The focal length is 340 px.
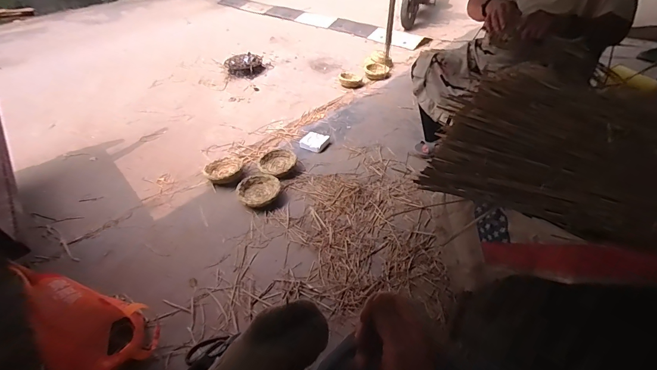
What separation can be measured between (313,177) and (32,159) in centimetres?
191.4

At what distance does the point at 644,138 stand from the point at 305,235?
1014mm

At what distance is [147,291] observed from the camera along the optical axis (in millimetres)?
1154

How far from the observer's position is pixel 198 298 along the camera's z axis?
1148mm

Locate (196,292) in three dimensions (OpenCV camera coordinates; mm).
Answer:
(-457, 370, 1161)

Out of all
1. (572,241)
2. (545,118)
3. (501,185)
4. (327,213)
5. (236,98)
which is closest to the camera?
(572,241)

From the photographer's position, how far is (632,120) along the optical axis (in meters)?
0.665

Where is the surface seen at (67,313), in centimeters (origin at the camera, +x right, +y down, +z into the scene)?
(-73.2, 36.1, 93.5)

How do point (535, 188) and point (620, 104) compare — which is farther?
point (620, 104)

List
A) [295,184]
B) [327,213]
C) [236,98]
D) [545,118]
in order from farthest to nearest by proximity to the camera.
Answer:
[236,98] → [295,184] → [327,213] → [545,118]

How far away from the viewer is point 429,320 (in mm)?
1031

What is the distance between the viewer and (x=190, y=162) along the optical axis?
6.220 ft

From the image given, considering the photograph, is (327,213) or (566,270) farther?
(327,213)

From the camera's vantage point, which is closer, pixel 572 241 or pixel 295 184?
pixel 572 241

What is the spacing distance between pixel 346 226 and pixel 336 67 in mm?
1689

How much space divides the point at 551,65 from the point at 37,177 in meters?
2.437

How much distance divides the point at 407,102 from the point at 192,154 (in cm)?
133.8

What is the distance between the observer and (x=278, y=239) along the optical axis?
1.343 metres

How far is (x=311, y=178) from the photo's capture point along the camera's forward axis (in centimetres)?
163.9

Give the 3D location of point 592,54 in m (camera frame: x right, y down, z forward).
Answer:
(0.956, -0.472, 1.263)

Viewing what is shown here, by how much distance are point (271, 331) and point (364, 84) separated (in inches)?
90.49

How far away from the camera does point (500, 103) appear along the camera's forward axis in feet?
2.546

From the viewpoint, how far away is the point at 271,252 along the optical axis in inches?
50.84
